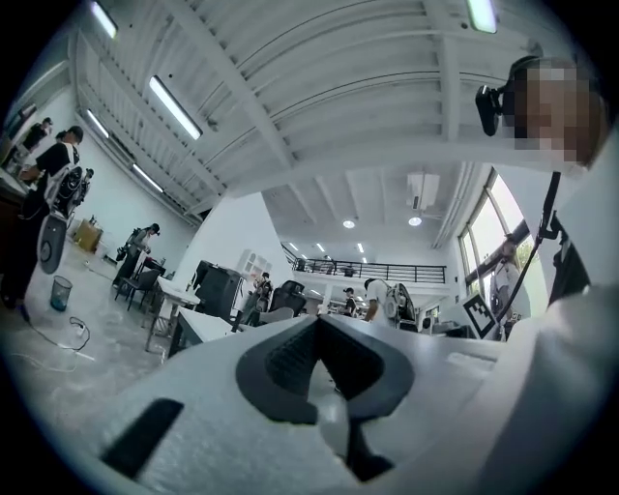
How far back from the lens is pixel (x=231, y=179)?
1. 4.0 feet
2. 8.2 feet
2
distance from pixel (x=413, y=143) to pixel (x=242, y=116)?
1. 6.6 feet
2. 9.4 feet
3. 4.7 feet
1
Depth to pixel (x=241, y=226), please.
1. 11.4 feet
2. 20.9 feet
1
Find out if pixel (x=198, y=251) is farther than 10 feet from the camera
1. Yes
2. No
2
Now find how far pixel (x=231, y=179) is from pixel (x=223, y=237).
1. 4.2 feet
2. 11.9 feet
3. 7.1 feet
1
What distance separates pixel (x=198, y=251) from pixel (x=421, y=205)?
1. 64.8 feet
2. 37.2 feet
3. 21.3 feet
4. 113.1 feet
3
